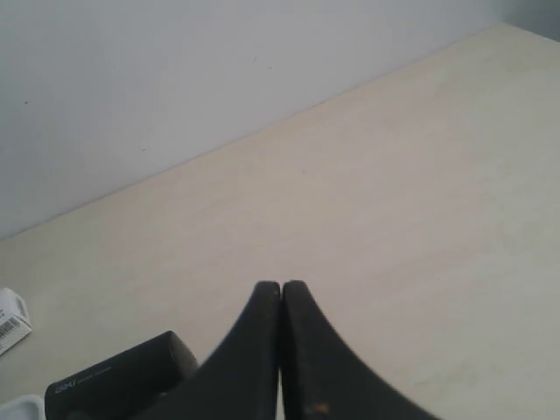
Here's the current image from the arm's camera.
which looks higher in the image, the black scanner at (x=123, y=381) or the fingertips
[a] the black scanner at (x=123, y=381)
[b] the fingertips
b
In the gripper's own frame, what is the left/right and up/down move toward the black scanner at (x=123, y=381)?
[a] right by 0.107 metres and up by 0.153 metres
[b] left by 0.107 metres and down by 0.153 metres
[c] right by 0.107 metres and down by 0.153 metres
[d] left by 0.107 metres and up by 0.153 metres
b
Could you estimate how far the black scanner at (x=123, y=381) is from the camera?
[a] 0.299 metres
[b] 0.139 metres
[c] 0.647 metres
a
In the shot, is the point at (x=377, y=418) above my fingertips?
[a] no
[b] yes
a
